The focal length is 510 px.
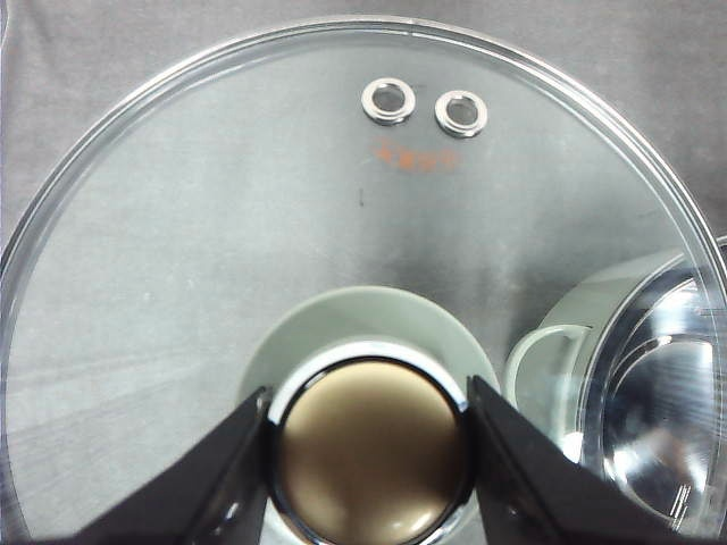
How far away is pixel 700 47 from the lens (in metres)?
0.468

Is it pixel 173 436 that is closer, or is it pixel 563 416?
pixel 563 416

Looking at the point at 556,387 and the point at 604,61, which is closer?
the point at 556,387

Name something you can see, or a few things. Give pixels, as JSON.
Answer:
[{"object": "glass lid", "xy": [341, 227]}]

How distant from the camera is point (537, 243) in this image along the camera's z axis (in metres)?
0.433

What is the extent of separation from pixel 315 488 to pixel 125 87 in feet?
1.560

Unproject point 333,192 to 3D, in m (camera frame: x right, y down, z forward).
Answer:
(-0.038, -0.068, 0.441)

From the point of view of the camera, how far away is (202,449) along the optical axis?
0.077 meters

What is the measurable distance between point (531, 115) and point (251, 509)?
44.4 centimetres

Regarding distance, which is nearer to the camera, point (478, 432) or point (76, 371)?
point (478, 432)

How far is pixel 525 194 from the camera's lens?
44.1 centimetres

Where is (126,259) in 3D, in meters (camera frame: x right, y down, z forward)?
(-0.208, -0.010, 0.429)

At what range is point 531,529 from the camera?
68mm

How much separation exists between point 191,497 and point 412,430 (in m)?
0.037

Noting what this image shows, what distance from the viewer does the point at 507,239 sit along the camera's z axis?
43.4cm

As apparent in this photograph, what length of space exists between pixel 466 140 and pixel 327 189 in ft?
0.420

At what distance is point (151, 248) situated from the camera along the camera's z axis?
1.414ft

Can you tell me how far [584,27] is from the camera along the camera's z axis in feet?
1.539
